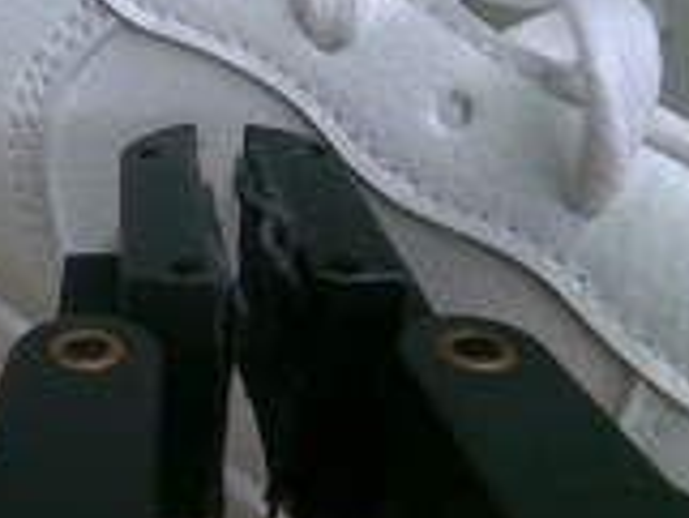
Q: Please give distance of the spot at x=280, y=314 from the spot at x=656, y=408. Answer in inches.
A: I get 1.6 in.
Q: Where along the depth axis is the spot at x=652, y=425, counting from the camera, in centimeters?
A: That's 10.0 cm.
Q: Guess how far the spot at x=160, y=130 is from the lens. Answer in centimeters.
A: About 9.9 cm from the camera.
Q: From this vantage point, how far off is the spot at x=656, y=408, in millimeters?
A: Close to 100 mm.
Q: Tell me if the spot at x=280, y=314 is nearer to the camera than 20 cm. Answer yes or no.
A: Yes
